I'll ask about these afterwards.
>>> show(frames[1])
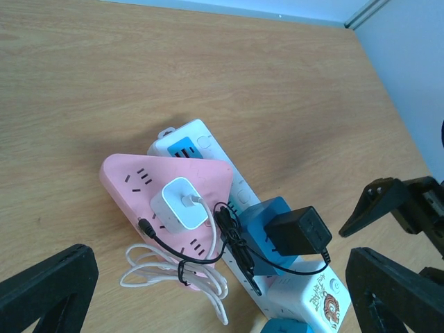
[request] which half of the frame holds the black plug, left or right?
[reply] Right.
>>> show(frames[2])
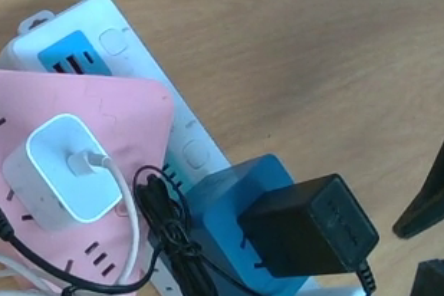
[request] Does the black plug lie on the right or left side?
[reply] Right.
